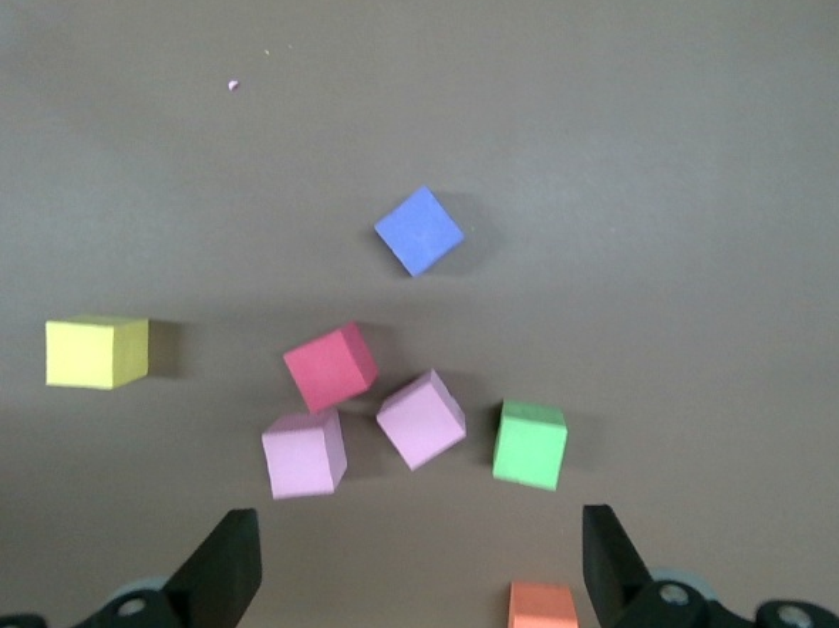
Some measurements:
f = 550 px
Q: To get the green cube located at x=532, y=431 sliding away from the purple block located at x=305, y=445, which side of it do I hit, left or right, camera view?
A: left
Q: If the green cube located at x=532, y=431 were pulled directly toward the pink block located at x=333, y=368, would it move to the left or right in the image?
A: left
